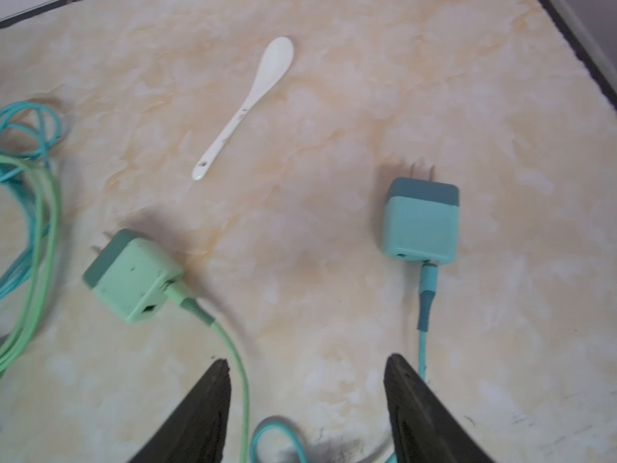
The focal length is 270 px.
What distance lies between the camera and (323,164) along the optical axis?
8.03 inches

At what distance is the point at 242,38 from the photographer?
0.758 feet

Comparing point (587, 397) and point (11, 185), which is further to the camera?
point (11, 185)

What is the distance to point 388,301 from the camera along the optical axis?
0.183 meters

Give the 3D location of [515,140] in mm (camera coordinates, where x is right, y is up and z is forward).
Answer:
(151, 62, 196)

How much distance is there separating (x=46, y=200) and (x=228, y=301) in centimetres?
16.9

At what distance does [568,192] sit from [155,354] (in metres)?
0.301

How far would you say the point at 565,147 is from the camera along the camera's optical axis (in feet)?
0.630

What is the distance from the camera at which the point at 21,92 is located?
0.239 meters

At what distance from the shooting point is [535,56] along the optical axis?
8.14 inches

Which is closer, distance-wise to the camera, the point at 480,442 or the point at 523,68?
the point at 480,442

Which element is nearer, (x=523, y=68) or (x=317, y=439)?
(x=317, y=439)

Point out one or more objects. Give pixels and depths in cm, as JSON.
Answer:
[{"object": "white spoon", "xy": [243, 107], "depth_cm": 21.3}, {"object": "table", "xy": [350, 111], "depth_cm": 21.0}, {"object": "green plug", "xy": [132, 275], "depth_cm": 17.2}, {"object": "teal plug", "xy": [418, 220], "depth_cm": 16.4}]

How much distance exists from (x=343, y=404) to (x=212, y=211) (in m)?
0.151

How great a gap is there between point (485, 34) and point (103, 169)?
1.075ft

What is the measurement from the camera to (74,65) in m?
0.239

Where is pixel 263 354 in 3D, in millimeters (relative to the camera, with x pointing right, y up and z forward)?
(-30, -75, 182)

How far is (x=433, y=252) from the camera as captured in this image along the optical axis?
162 millimetres
